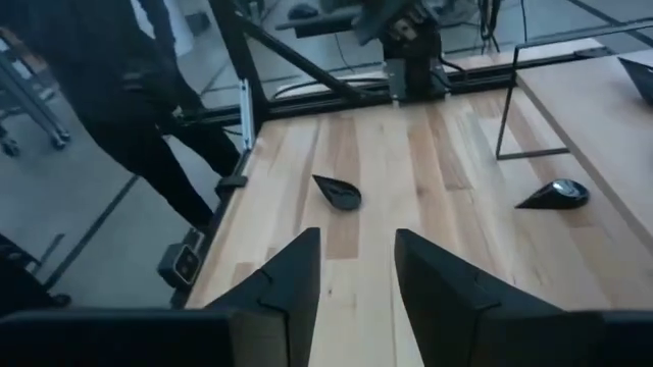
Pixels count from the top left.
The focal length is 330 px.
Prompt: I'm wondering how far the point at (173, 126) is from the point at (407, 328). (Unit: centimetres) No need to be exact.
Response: 72 centimetres.

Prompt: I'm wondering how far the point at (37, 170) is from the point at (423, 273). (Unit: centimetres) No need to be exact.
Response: 333 centimetres.

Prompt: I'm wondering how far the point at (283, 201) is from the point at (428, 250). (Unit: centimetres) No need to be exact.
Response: 47 centimetres.

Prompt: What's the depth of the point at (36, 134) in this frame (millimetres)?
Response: 3019 millimetres.

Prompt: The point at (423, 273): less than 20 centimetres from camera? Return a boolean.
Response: True

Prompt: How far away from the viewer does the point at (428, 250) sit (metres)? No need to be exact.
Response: 0.09 metres.

